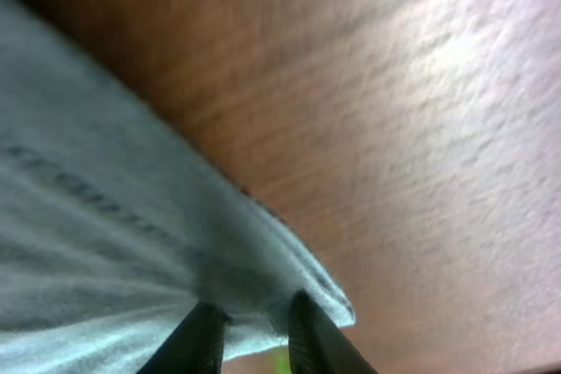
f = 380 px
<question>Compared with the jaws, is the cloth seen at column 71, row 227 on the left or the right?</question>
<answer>left</answer>
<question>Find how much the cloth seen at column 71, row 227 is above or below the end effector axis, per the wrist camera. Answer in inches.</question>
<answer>up by 1.3</answer>
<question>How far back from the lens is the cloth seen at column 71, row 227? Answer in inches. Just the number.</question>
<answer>2.9</answer>
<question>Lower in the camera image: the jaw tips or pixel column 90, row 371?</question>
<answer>pixel column 90, row 371</answer>
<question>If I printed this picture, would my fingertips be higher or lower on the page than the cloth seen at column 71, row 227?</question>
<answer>lower</answer>
